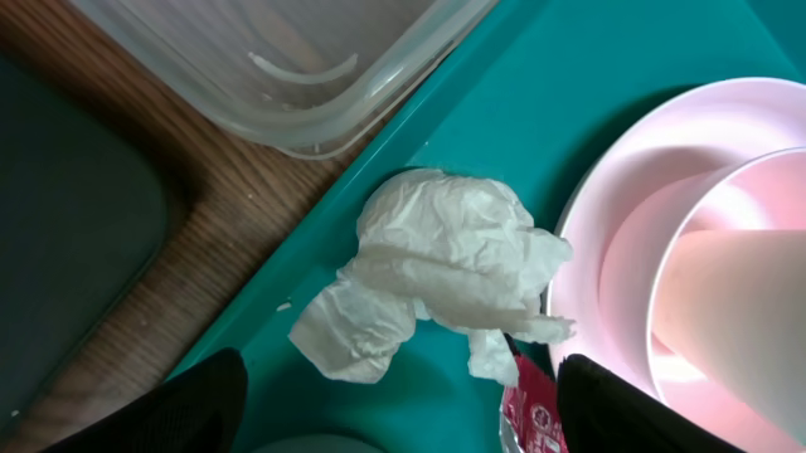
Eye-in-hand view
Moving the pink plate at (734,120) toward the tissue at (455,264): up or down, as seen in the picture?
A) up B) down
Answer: B
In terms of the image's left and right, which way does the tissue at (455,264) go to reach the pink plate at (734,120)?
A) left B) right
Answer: B
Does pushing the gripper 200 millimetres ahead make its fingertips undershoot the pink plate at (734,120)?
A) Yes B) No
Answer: B
